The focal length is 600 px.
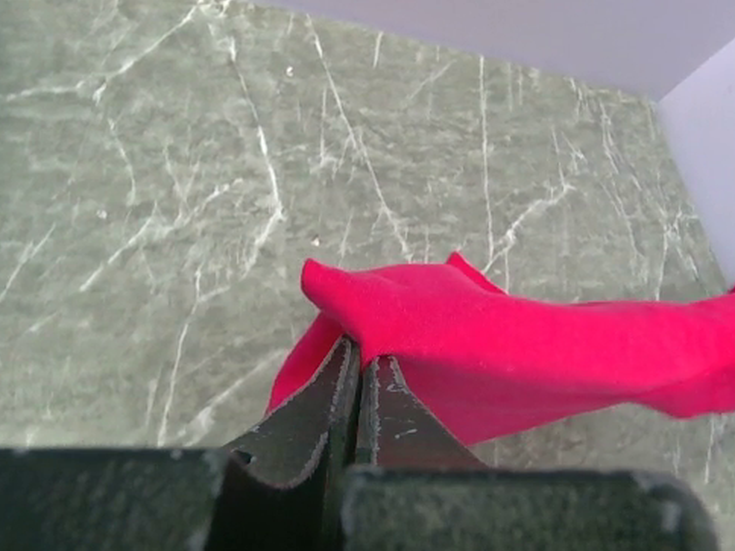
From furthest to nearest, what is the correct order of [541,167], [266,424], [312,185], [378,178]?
[541,167] > [378,178] > [312,185] > [266,424]

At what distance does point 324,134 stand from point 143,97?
0.171 meters

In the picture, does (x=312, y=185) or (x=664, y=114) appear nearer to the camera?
(x=312, y=185)

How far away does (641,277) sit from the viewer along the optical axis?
0.722 meters

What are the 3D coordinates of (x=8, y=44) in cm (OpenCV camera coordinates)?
(-29.8, -19.2, 50.1)

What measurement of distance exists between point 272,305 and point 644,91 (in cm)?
72.8

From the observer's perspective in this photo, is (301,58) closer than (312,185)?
No

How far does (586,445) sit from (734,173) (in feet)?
1.643

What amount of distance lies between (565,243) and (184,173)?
0.429 meters

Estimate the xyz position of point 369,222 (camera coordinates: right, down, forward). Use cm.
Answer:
(0.3, -5.2, 58.0)

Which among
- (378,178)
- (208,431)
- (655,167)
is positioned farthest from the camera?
(655,167)

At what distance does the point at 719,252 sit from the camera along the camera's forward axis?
0.833 meters

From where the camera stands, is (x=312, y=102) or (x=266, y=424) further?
(x=312, y=102)

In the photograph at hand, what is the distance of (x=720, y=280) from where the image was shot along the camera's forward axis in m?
0.795

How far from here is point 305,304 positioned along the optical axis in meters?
0.514

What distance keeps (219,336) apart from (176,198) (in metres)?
0.126

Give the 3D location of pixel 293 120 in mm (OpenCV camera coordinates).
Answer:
(-73, -154, 594)

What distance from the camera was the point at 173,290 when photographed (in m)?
0.471

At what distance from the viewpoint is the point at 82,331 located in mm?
431

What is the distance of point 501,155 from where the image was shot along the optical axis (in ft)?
2.315

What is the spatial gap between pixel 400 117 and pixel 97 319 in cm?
38.3

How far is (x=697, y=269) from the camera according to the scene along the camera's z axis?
2.567ft

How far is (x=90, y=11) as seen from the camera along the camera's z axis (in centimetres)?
54.9
